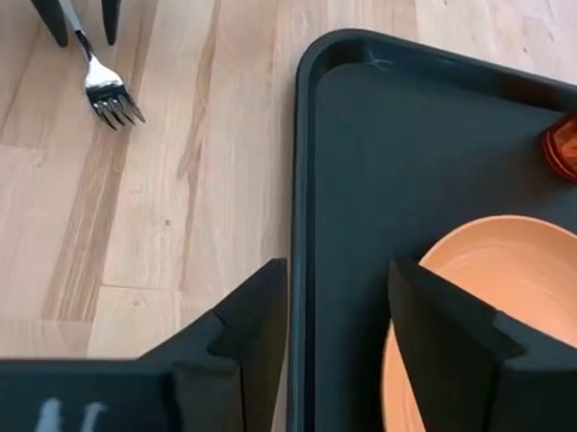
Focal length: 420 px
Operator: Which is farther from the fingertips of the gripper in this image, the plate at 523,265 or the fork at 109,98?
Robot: the plate
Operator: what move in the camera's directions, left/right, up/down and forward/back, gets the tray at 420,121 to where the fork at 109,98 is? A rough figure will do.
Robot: left: 230 millimetres / up: 0 millimetres / back: 77 millimetres
